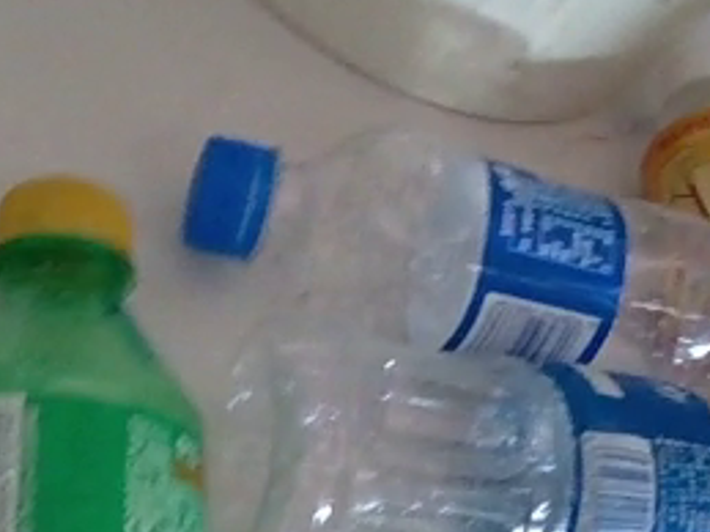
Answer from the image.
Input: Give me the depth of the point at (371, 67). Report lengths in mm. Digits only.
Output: 358
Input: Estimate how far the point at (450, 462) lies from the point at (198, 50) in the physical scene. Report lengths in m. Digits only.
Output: 0.167
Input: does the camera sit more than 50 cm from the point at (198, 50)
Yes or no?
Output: No.
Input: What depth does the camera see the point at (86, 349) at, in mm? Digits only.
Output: 209
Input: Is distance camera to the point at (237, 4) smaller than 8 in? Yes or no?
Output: No.
